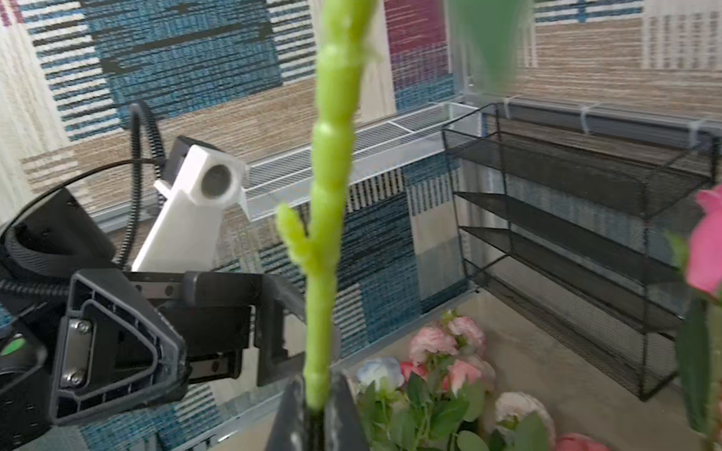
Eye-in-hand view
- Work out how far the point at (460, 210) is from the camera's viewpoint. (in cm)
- ~92.0 cm.
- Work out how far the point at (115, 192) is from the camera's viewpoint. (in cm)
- ~57.5 cm.
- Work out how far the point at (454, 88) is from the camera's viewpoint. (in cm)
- ~82.0 cm.
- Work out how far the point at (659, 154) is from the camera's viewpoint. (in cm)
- ~54.8 cm.
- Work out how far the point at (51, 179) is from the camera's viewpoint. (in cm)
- ~52.9 cm.
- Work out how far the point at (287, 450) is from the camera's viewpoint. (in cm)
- ~7.5 cm.
